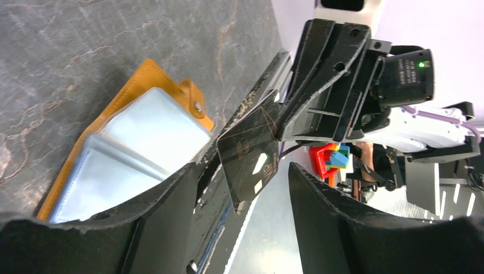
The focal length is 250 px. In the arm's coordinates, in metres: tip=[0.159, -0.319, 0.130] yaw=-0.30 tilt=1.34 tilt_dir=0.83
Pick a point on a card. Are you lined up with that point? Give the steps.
Card: pixel (249, 151)
Where the gripper would land if lowered straight down: (240, 168)
Gap right in the picture ~ 0.002 m
Gap up in the picture ~ 0.010 m
Picture right, in the arm's axes = (cos(yaw), sin(yaw)) = (cos(-0.30), sin(-0.30)) = (0.955, -0.296)
Picture up, in the arm's axes = (-sin(yaw), cos(yaw)) = (0.296, 0.955)
Move = gap right * picture right + gap up * picture up = 0.002 * (0.955, -0.296) + 0.010 * (0.296, 0.955) = (0.005, 0.009) m
New position = tip + move = (0.159, -0.319) + (0.005, 0.009) = (0.164, -0.310) m
Distance to move = sqrt(0.005**2 + 0.009**2) = 0.010 m
Lined up (within 0.02 m)? 0.010 < 0.02, so yes
